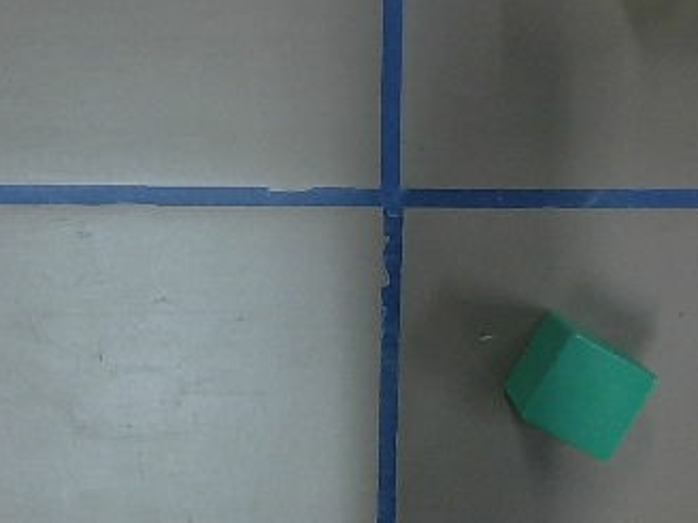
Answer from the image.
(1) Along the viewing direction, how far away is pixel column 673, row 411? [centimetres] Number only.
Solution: 53.2
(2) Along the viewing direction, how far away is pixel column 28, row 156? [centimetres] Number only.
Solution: 49.4
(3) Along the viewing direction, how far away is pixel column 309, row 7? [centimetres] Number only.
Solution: 48.6
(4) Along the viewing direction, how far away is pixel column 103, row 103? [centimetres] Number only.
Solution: 49.1
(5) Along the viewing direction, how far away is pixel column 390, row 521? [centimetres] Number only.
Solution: 53.7
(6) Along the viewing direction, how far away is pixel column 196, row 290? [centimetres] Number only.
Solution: 51.0
